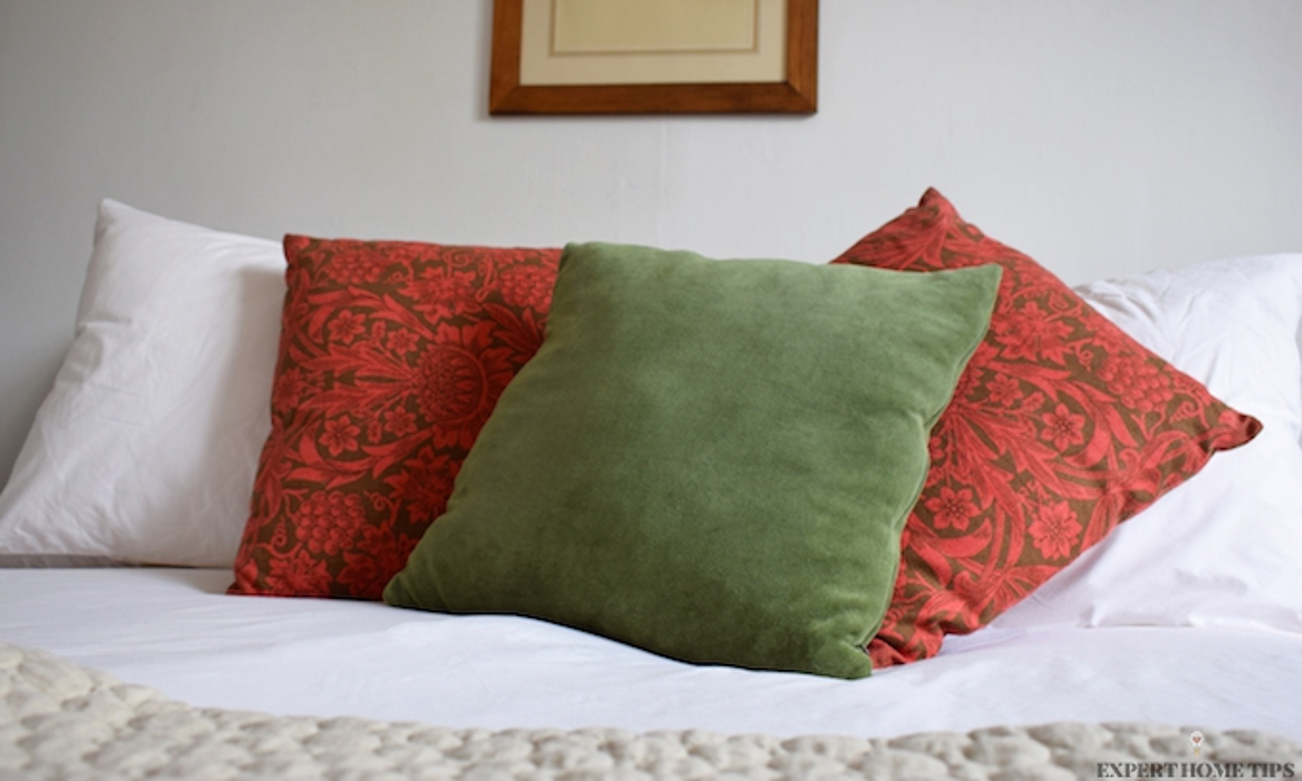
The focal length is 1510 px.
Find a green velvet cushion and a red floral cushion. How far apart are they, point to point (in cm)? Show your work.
Green velvet cushion: pixel (707, 456), depth: about 137.8 cm
Red floral cushion: pixel (1029, 439), depth: about 150.3 cm
Offset across the image: about 32.5 cm
Depth offset = 150.3 - 137.8 = 12.5 cm
Total distance = sqrt(offset across the image^2 + depth offset^2) = sqrt(32.5^2 + 12.5^2) = 34.8 cm
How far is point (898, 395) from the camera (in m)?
1.406
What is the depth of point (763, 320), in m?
1.466
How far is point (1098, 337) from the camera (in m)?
1.582
